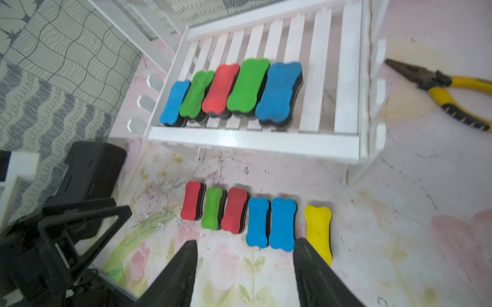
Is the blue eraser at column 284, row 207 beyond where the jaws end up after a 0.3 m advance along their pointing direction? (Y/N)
N
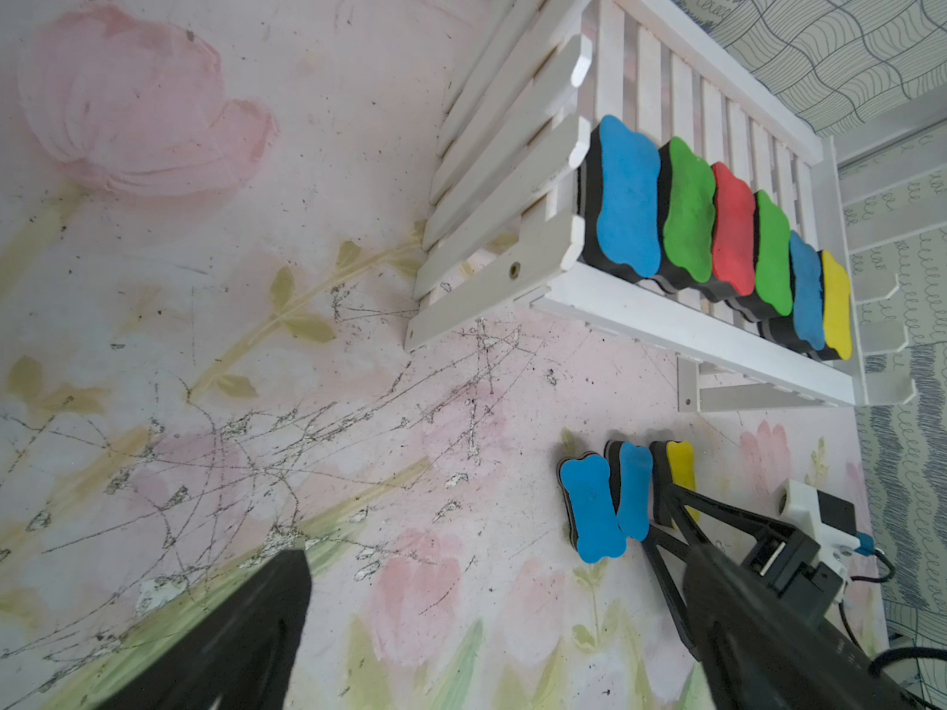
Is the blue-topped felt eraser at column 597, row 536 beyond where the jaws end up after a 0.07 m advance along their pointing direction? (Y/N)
Y
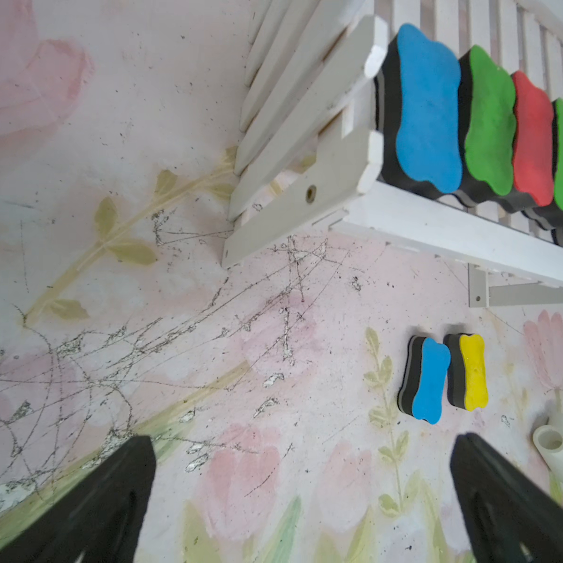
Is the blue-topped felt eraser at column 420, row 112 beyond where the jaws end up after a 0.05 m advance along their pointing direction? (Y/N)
Y
